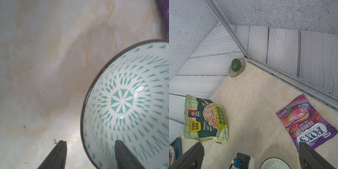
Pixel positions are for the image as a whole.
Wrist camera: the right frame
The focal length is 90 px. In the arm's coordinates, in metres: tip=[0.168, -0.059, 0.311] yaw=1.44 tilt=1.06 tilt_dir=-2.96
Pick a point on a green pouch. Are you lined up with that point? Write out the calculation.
Green pouch: at (205, 118)
Going straight down, the gripper lands at: (295, 146)
Error right in the picture ≈ -0.336 m
Error up in the picture ≈ 0.098 m
Picture right, in the arm's axes = (cos(yaw), sin(yaw)) = (cos(1.44), sin(1.44)) = (0.130, 0.991)
Picture up, in the arm's axes = (-sin(yaw), cos(yaw)) = (-0.991, 0.130)
Move = error right * picture right + error up * picture up = -0.336 * (0.130, 0.991) + 0.098 * (-0.991, 0.130) = (-0.141, -0.320) m
Goal = tip + move = (0.168, -0.059) + (-0.141, -0.320) = (0.027, -0.379) m
Distance to move = sqrt((-0.141)^2 + (-0.320)^2) = 0.350 m
Lined up (within 0.02 m)? 0.350 >= 0.02, so no
